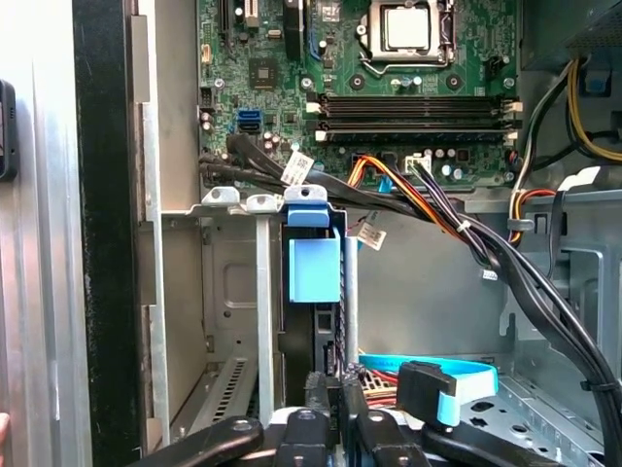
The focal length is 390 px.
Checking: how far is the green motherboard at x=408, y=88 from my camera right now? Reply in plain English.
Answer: The camera sees the green motherboard at x=408, y=88 at a depth of 29.3 centimetres.
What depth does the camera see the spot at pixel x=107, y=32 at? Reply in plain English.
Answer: Seen from the camera, the spot at pixel x=107, y=32 lies at a depth of 13.4 centimetres.
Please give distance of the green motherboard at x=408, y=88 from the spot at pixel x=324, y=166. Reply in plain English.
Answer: The distance of the green motherboard at x=408, y=88 from the spot at pixel x=324, y=166 is about 8.9 centimetres.
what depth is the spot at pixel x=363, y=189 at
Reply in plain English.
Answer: The camera is separated from the spot at pixel x=363, y=189 by 27.0 centimetres.
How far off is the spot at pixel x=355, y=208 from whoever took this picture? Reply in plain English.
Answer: From the lens, the spot at pixel x=355, y=208 is about 25.1 centimetres away.
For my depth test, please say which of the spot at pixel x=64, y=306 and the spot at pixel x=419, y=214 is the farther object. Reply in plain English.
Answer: Given the spot at pixel x=64, y=306 and the spot at pixel x=419, y=214, the farther one from the lens is the spot at pixel x=64, y=306.
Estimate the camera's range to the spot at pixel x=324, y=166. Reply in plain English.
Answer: From the viewpoint of this photo, the spot at pixel x=324, y=166 is 29.3 centimetres away.
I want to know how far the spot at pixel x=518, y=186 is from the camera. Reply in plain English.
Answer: The spot at pixel x=518, y=186 is at a depth of 28.8 centimetres.
